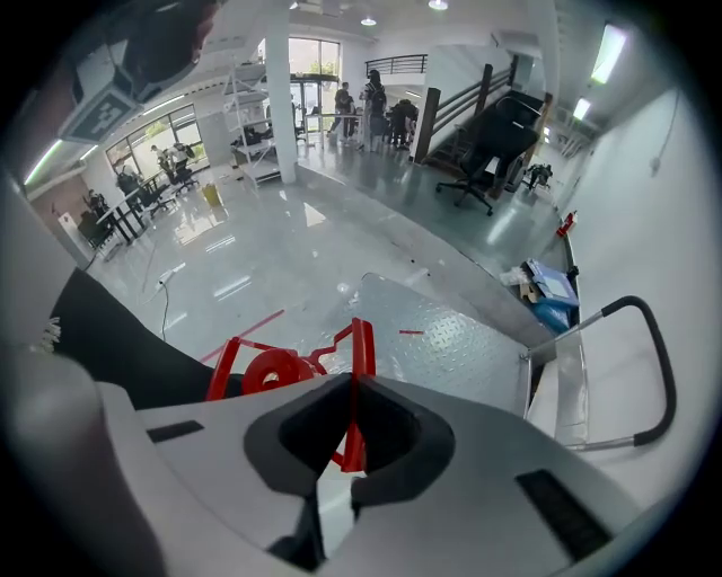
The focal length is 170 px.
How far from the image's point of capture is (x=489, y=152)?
38.59 inches

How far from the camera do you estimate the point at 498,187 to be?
175.7 cm

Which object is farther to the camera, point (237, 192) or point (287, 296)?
point (237, 192)

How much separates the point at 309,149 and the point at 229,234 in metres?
2.787

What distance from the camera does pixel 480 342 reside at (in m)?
0.742

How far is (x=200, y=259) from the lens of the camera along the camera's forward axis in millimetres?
1270

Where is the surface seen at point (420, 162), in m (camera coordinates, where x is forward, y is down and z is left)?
(2.446, -2.230, -1.079)

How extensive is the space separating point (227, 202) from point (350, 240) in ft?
7.026

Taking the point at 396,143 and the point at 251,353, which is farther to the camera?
the point at 396,143

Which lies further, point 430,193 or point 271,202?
point 271,202

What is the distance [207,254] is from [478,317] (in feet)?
7.847

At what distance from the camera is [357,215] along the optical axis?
1.666 m

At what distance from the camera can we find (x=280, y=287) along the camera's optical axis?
1.125 m

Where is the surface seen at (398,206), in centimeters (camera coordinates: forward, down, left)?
(131.9, -70.9, -34.2)

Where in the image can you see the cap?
(275, 370)

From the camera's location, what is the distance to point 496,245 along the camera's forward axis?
112.1cm

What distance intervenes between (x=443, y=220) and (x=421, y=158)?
2.097m

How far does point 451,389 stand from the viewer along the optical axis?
61.3cm

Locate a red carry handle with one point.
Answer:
(359, 372)
